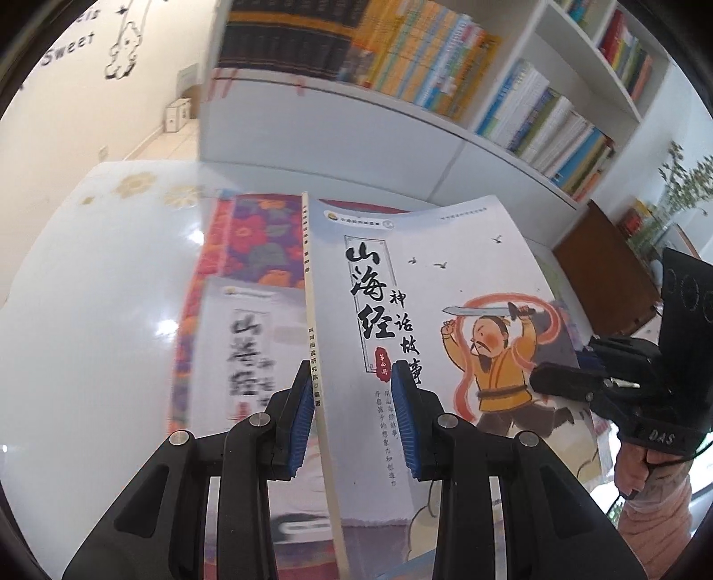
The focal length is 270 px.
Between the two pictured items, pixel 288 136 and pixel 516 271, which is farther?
pixel 288 136

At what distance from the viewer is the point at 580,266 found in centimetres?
61.7

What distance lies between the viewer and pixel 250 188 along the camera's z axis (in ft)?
1.32

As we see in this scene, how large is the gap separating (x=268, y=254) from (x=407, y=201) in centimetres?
33.9

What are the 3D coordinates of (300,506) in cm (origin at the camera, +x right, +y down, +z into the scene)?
(-3.7, 14.3, 14.6)

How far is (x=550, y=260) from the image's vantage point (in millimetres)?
669

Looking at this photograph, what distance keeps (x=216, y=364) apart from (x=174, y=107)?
2677mm

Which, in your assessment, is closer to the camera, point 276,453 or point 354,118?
point 276,453

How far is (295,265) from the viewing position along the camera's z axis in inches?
12.81

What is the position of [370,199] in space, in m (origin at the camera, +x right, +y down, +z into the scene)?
(0.032, -0.185, 0.494)

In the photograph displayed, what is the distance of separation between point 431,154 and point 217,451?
22.19 inches

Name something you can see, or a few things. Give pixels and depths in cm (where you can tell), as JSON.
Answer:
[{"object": "thin illustrated book", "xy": [444, 285], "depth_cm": 16.4}, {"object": "white bookshelf", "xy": [467, 129], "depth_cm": 43.3}, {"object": "white table", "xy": [89, 277]}]

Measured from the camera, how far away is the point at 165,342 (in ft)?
0.74

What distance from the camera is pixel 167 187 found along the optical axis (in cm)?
35.5

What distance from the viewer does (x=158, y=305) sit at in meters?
0.25

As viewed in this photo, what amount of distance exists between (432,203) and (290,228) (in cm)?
36.6

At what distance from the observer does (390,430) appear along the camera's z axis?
0.11 m
